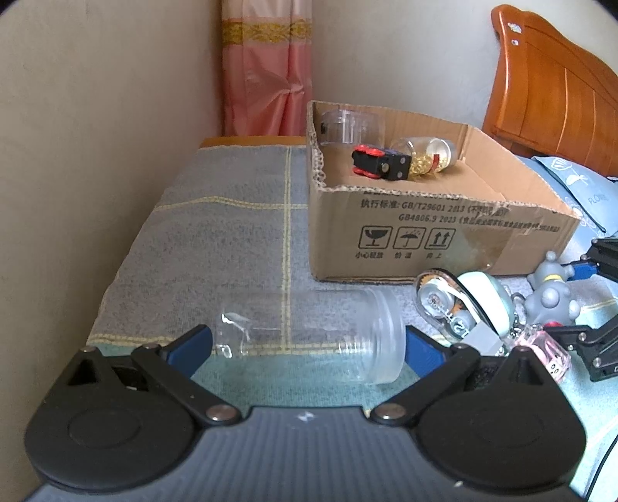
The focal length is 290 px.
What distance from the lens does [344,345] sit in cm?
17.1

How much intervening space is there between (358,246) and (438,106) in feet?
3.396

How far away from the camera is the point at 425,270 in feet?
0.655

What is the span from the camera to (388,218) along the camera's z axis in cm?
16.6

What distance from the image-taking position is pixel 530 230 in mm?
174

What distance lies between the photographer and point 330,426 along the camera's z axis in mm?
55

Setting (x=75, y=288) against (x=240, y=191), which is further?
(x=240, y=191)

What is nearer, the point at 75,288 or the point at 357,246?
the point at 357,246

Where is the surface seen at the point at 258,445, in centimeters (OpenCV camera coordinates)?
(-0.9, 3.7, 4.8)

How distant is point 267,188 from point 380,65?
847mm

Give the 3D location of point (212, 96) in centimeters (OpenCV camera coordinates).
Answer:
(-22.0, -38.6, 57.6)

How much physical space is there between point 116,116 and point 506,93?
3.507 ft

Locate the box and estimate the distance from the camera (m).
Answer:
(436, 231), 0.174 m

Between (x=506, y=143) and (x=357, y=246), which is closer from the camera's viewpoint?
(x=357, y=246)

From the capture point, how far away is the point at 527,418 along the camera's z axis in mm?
45

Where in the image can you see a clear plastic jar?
[316,336]

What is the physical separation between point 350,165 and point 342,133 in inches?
1.56

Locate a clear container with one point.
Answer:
(347, 125)

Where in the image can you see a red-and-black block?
(381, 164)

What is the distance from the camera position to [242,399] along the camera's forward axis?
0.468 ft

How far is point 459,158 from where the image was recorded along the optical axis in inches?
14.86

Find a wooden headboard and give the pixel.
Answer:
(552, 85)
